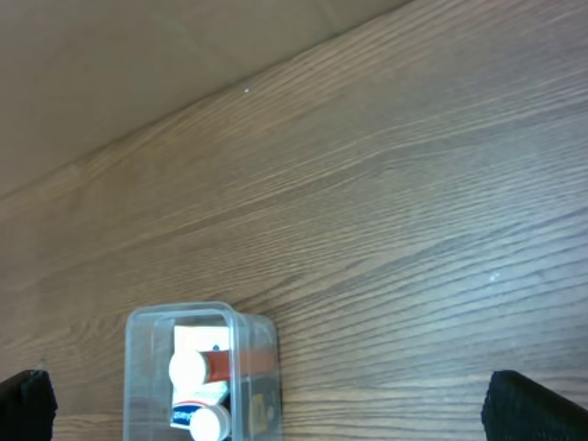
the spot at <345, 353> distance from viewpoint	448 millimetres
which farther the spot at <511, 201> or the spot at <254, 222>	the spot at <254, 222>
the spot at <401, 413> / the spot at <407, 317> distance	87 millimetres
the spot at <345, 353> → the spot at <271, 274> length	117 millimetres
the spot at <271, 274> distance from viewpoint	502 millimetres
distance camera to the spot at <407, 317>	430 millimetres
